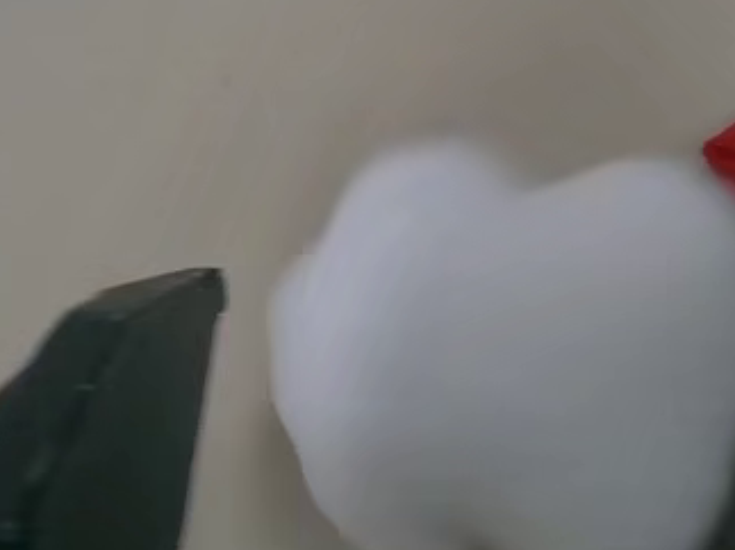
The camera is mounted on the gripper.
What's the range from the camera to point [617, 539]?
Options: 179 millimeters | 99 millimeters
99 millimeters
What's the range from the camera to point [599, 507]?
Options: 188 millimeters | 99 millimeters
99 millimeters
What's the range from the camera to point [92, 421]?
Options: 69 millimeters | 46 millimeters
69 millimeters
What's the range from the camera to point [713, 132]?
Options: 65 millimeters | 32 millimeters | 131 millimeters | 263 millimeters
131 millimeters
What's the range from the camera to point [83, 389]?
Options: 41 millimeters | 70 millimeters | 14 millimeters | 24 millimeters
70 millimeters
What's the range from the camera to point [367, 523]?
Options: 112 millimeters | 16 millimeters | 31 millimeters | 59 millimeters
112 millimeters
